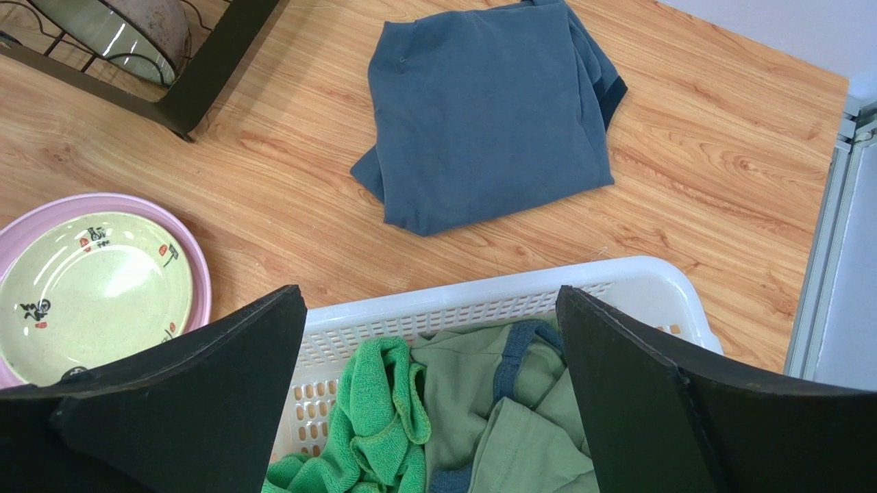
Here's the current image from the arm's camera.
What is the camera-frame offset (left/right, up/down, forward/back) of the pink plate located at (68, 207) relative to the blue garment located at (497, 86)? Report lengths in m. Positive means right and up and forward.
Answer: (-0.37, -0.12, -0.04)
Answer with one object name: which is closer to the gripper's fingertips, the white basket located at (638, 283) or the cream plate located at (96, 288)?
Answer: white basket
